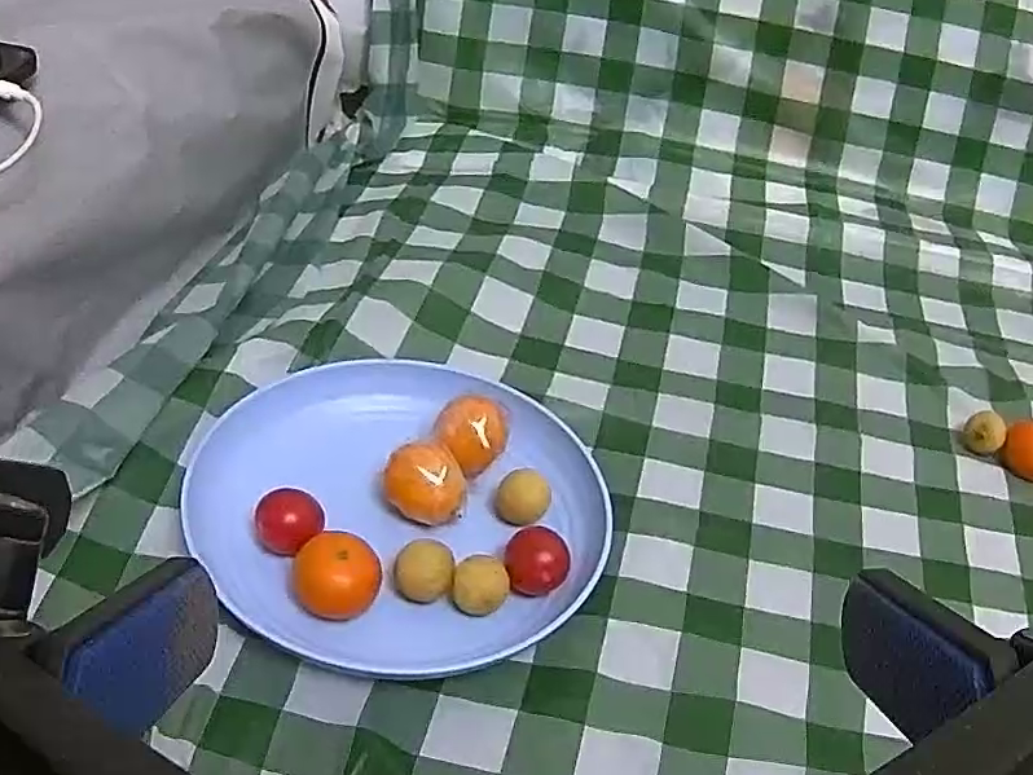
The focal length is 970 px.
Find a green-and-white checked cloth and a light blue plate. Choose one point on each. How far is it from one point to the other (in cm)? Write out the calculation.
Green-and-white checked cloth: at (844, 64), depth ≈ 73.6 cm
Light blue plate: at (326, 426), depth ≈ 49.4 cm
Offset across the image ≈ 44.9 cm
Depth offset = 73.6 - 49.4 = 24.2 cm
Total distance = √(offset across the image² + depth offset²) = √(44.9² + 24.2²) = 51.0 cm
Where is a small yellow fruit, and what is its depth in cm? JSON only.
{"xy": [426, 560], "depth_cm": 41.1}
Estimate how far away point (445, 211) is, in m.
0.677
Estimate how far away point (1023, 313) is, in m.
0.663
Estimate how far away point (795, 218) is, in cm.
72.5
